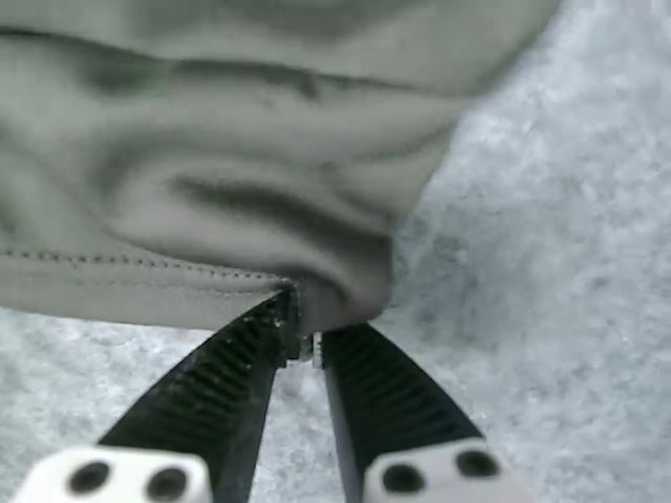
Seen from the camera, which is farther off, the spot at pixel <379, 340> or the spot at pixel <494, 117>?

The spot at pixel <379, 340>.

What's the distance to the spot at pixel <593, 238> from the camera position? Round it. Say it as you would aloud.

Eleven centimetres.

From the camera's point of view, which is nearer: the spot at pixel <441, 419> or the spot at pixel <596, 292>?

The spot at pixel <441, 419>.

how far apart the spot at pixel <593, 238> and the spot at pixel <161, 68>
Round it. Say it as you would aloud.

Ten centimetres.

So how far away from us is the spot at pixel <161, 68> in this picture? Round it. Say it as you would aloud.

Nine centimetres.

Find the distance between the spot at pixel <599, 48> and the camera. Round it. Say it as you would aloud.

Nine centimetres.

